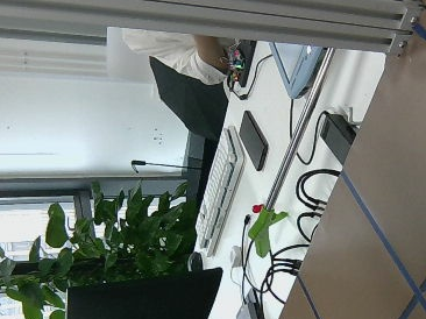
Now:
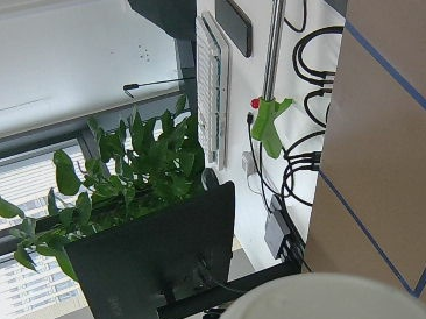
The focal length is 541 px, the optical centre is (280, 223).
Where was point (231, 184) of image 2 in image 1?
[219, 270]
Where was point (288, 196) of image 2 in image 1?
[265, 291]
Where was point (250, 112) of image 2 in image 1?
[249, 214]
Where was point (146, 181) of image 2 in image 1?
[129, 250]
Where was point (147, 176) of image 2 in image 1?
[131, 246]
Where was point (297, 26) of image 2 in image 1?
[305, 160]
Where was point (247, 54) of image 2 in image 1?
[258, 168]
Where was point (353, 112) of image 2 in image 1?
[333, 236]
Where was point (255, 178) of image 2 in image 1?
[238, 271]
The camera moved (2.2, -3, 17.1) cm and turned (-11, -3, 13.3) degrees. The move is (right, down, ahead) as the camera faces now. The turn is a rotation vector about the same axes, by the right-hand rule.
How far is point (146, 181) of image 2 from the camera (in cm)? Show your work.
Same point in image 1: (129, 250)
Lens distortion: small
Without the rotation = (129, 250) rotated by (11, 3, -13.3) degrees = (157, 177)
Disparity in x = 157 - 146 = 11 px
Pixels from centre = 157 - 280 = -123 px
Depth = (focal length · move right - pixels from centre · move ahead) / disparity = (541 · 2.2 - (-123) · 17.1) / 11 = (1190.2 - (-2103.3)) / 11 = 3293.5 / 11 = 299.4 cm
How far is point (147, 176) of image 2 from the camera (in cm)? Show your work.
Same point in image 1: (131, 246)
Lens distortion: small
Without the rotation = (131, 246) rotated by (11, 3, -13.3) degrees = (158, 173)
Disparity in x = 158 - 147 = 11 px
Pixels from centre = 158 - 280 = -122 px
Depth = (focal length · move right - pixels from centre · move ahead) / disparity = (541 · 2.2 - (-122) · 17.1) / 11 = (1190.2 - (-2086.2)) / 11 = 3276.4 / 11 = 297.9 cm
